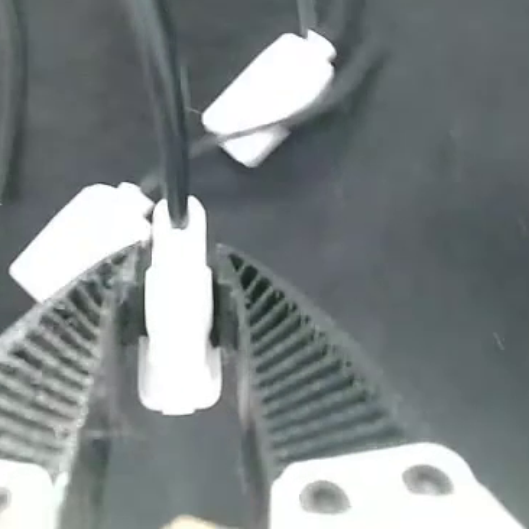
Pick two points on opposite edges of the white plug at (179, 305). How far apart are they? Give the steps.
Real span ~ 1.2 cm
Opposite edges: (145, 308), (213, 303)
Span in the image = sqrt((213 - 145)**2 + (308 - 303)**2) = 68 px
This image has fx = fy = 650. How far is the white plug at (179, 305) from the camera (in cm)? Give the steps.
Depth = focal length * real span / span in the image = 650 * 1.2 / 68 = 11.5 cm
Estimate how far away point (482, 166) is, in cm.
26.6
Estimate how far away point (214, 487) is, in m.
0.262
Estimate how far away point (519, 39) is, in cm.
26.8
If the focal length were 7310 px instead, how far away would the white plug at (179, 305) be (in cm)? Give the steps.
Depth = focal length * real span / span in the image = 7310 * 1.2 / 68 = 129.0 cm
